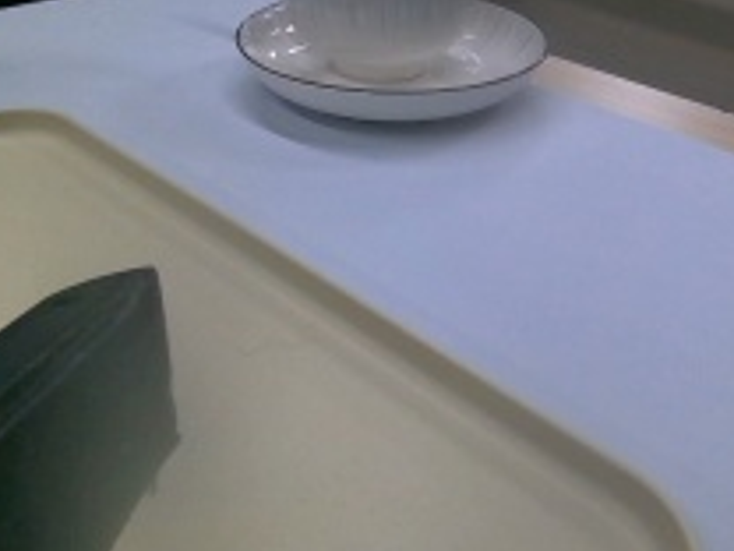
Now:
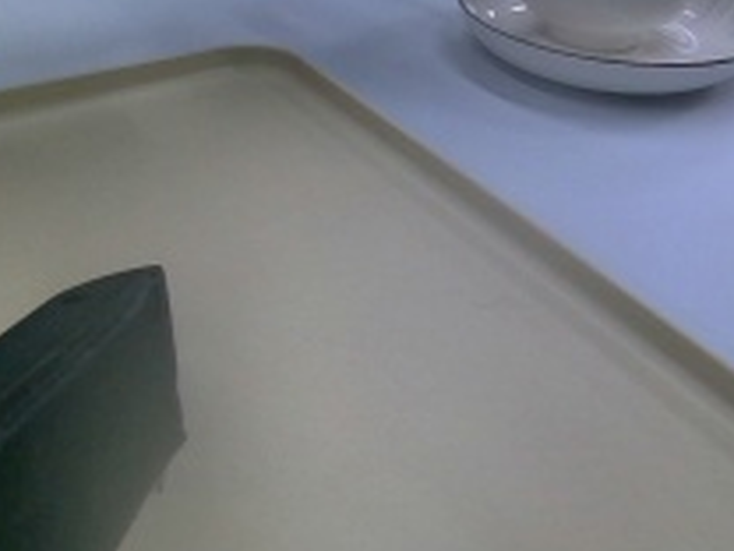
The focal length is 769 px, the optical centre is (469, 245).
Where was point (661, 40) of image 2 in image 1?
[446, 65]
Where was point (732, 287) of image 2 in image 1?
[508, 301]
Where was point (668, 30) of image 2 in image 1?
[453, 54]
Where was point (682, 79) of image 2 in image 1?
[463, 102]
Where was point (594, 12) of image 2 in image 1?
[372, 45]
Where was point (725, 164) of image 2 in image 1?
[507, 180]
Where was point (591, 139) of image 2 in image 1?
[377, 170]
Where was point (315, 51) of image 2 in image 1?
[93, 108]
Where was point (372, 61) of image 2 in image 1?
[154, 113]
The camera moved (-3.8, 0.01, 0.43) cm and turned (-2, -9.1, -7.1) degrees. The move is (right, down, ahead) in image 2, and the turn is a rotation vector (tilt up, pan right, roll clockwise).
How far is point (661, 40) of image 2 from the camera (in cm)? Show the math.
Same point in image 1: (446, 65)
Lens distortion: small
Corrected for the turn = (446, 65) rotated by (2, 9.1, 7.1) degrees = (593, 41)
Disparity in x = 593 - 661 = -68 px
Pixels from centre = 593 - 469 = 124 px
Depth = (focal length * move right - pixels from centre * move ahead) / disparity = (769 * (-3.8) - 124 * 0.43) / (-68) = (-2922.2 - 53.32) / (-68) = -2975.52 / (-68) = 43.8 cm
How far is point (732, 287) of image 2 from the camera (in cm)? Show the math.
Same point in image 1: (508, 301)
Lens distortion: small
Corrected for the turn = (508, 301) rotated by (2, 9.1, 7.1) degrees = (626, 287)
Disparity in x = 626 - 732 = -106 px
Pixels from centre = 626 - 469 = 157 px
Depth = (focal length * move right - pixels from centre * move ahead) / disparity = (769 * (-3.8) - 157 * 0.43) / (-106) = (-2922.2 - 67.51) / (-106) = -2989.71 / (-106) = 28.2 cm
